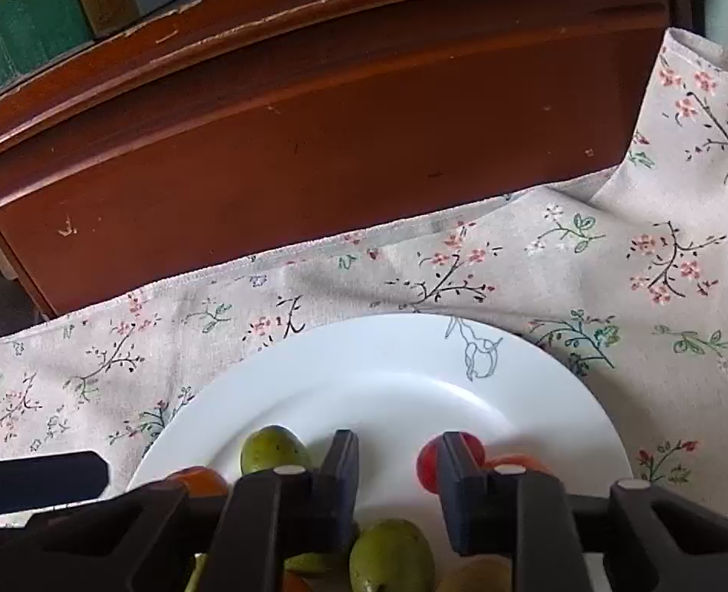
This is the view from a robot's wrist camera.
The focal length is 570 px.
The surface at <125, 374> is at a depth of 31.4 centimeters.
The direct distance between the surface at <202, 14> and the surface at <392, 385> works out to 18.9 centimeters.
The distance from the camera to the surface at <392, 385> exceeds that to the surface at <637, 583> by 17.9 centimeters.
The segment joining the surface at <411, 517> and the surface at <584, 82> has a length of 22.4 centimeters.
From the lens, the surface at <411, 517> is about 19.6 centimeters away.
